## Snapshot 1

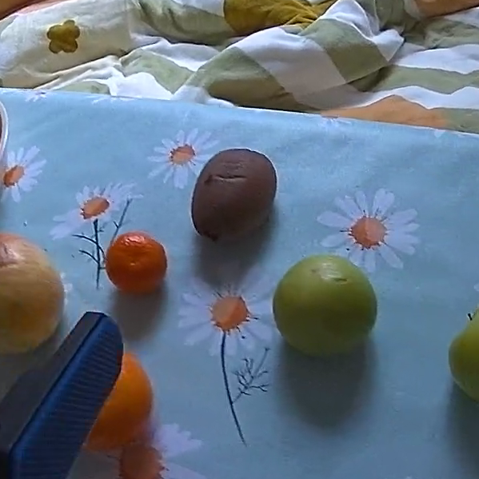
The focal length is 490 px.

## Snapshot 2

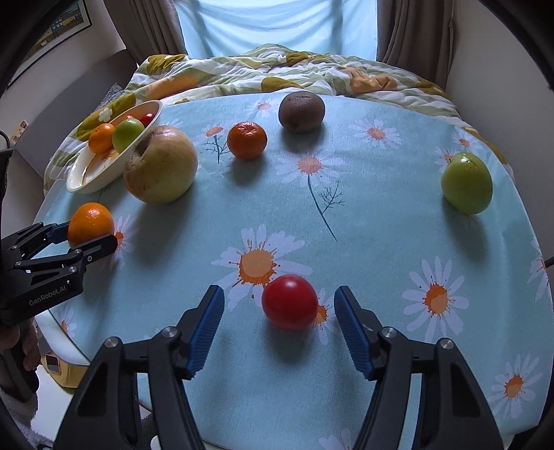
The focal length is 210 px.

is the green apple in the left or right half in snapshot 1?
Right
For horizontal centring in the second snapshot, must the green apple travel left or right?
Right
